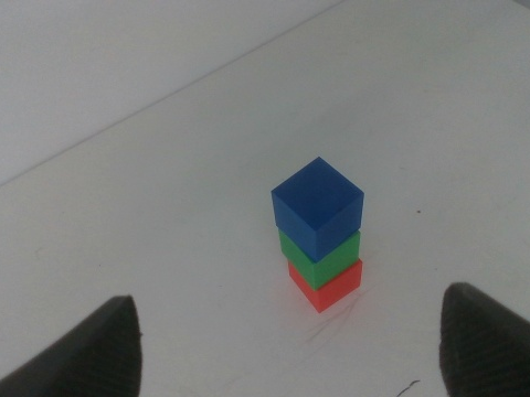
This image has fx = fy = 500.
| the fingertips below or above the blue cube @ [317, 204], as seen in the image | Below. |
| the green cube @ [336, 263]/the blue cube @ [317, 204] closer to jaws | The blue cube. |
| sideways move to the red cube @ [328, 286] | Right 4.0 cm. |
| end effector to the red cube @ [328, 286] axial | 27.9 cm. |
